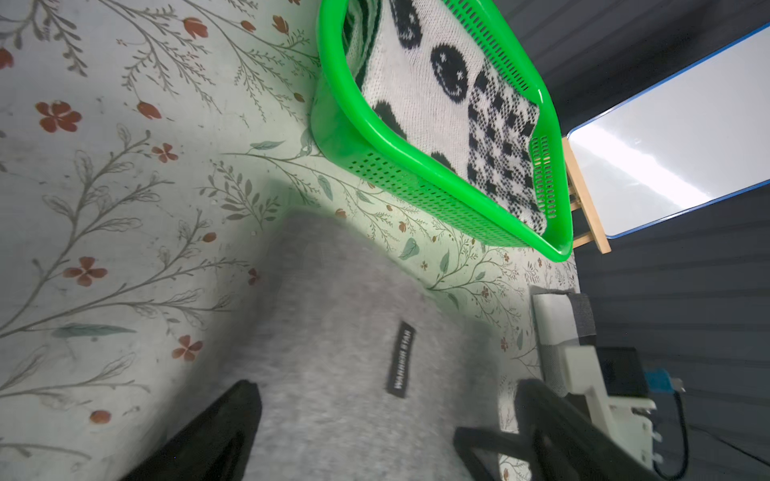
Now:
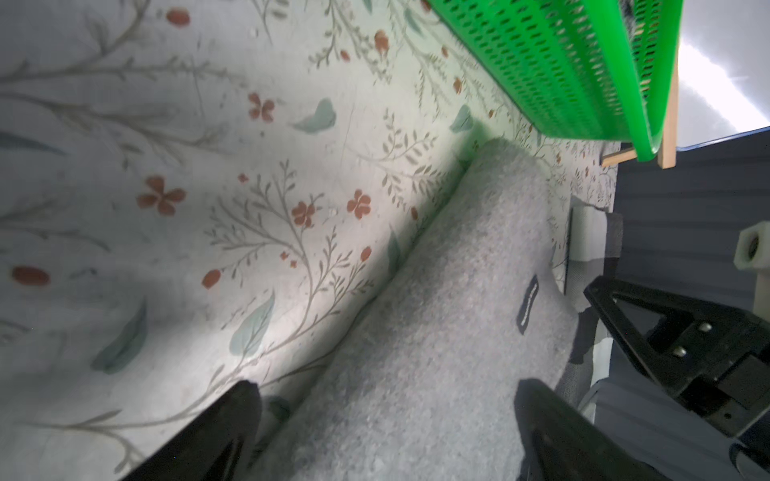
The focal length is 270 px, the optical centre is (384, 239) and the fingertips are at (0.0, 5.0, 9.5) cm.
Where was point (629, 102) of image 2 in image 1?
[523, 235]
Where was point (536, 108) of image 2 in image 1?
[468, 230]
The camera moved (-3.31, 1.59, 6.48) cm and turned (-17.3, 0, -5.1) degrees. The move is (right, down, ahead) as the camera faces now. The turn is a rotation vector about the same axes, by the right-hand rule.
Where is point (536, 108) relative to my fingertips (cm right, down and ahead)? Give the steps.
Same point in image 1: (468, 230)
Lens distortion: small
Without the rotation = (468, 230) rotated by (17.3, 0, 5.1) degrees = (477, 153)
Disparity in x = 477 - 536 = -59 px
Pixels from centre = 477 - 384 = 93 px
Depth = (focal length * move right - pixels from centre * move ahead) / disparity = (270 * (-3.31) - 93 * 6.48) / (-59) = (-893.7 - 602.64) / (-59) = -1496.34 / (-59) = 25.4 cm
Right of the camera ~ 14.3 cm
Down from the camera ~ -11.6 cm
Offset = (right, down, depth) - fingertips = (14.3, -11.6, 25.4) - (0.0, 5.0, 9.5) = (14.3, -16.6, 15.9) cm
Between the fingers? no
